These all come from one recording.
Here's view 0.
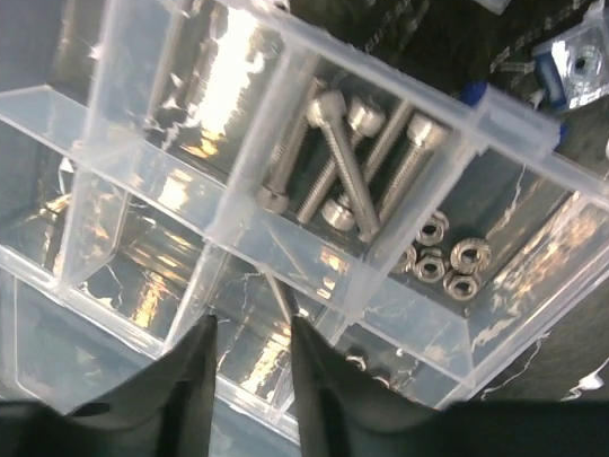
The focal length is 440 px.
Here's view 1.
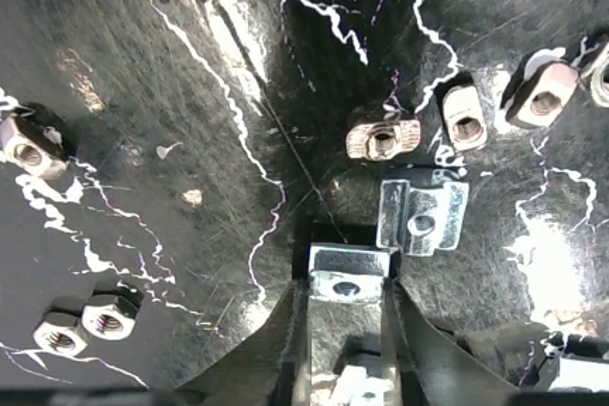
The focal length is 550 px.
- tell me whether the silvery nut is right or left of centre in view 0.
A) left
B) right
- B
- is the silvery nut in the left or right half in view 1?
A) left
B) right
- A
